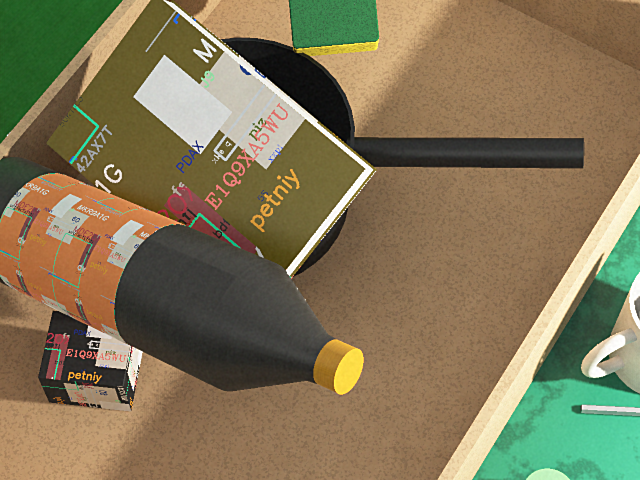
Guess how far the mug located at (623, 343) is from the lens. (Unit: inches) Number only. 41.2
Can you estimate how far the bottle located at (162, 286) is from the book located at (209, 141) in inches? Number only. 5.2
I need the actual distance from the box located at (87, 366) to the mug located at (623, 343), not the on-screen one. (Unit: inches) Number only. 15.0
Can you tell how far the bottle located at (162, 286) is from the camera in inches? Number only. 36.7
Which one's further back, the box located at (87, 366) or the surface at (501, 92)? surface at (501, 92)
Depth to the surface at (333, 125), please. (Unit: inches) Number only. 45.8
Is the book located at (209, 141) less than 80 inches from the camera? Yep.
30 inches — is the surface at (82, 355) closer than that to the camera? Nope.
